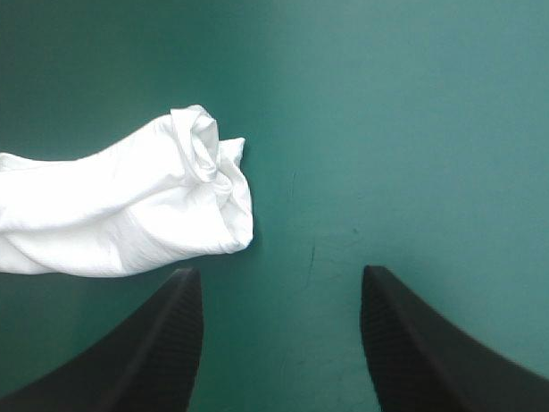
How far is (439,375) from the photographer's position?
0.072m

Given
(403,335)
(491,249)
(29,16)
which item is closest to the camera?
(403,335)

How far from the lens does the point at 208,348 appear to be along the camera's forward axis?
0.364 metres

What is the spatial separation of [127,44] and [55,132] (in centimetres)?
11.1

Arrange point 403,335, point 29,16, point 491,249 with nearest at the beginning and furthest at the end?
point 403,335
point 491,249
point 29,16

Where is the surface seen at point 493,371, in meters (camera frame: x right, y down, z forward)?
(0.035, 0.026, 0.073)

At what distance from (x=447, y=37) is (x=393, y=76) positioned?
0.052m

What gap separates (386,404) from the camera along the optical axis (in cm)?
10.4

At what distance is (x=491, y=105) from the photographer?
33.6 centimetres

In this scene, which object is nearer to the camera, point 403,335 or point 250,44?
point 403,335

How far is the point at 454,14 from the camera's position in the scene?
0.352 metres

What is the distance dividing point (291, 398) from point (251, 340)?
0.168 ft

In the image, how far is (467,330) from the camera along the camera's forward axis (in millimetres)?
320

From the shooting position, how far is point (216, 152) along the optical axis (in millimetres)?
370

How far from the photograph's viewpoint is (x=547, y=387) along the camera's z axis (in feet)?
0.222

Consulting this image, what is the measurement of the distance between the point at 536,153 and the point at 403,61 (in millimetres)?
121

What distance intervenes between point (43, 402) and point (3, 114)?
18.60 inches

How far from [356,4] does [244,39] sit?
0.103m

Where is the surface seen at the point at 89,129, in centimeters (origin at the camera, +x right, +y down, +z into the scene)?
(-17.7, -7.4, 42.1)

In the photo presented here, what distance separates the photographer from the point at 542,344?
0.308 metres

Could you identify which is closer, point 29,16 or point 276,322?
point 276,322

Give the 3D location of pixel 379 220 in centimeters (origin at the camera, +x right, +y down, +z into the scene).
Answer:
(8.2, 1.1, 34.4)
